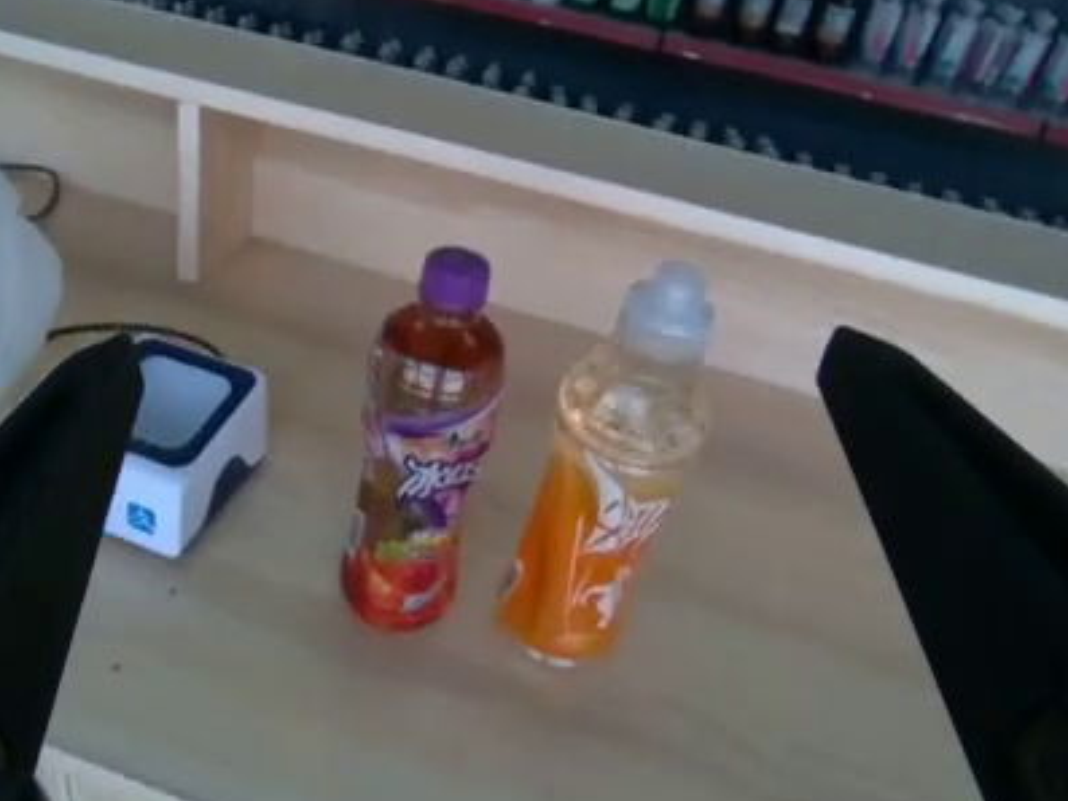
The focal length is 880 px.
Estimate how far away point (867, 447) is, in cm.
11.1
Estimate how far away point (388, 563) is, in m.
0.439
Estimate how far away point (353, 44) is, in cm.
212.3
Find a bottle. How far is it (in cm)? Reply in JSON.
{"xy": [630, 396], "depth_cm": 32.5}
